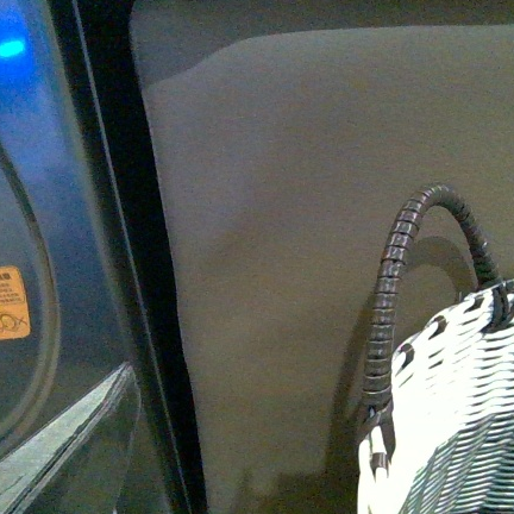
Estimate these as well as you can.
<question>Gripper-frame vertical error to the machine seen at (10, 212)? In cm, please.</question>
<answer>Down by 5 centimeters.</answer>
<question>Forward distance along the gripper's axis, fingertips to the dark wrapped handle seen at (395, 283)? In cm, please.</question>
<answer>About 9 centimeters.</answer>
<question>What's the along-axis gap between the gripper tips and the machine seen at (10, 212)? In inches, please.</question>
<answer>About 8 inches.</answer>
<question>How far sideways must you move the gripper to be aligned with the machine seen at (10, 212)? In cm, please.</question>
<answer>Left by 18 centimeters.</answer>
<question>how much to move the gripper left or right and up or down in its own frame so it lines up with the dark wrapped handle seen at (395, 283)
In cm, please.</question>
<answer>Right by 4 centimeters; down by 4 centimeters.</answer>
